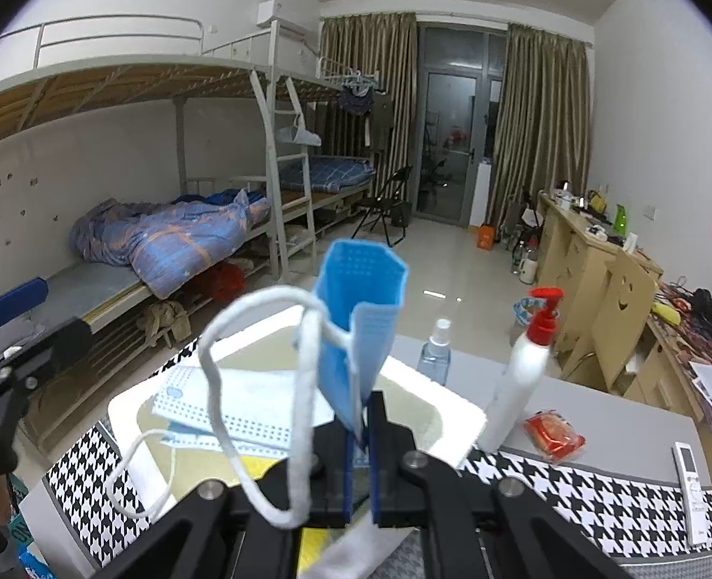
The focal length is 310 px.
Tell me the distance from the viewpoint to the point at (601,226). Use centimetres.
174.2 centimetres
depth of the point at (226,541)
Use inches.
2.0 inches
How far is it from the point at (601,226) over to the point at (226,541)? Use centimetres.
256.5 centimetres
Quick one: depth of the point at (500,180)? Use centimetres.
306.1 centimetres
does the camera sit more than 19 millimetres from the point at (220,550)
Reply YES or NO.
YES
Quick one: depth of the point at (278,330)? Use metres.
0.228 metres
